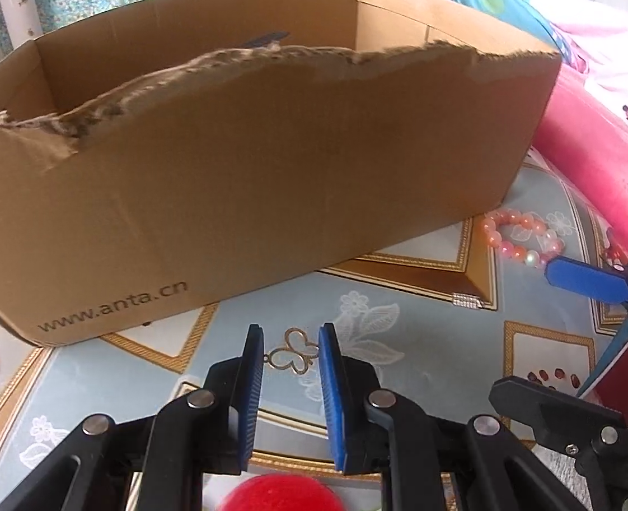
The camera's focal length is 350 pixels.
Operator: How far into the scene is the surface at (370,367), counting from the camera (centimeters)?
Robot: 9.7cm.
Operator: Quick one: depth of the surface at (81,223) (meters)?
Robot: 0.092m.
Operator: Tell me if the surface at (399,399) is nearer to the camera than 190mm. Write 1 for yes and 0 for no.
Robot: 1
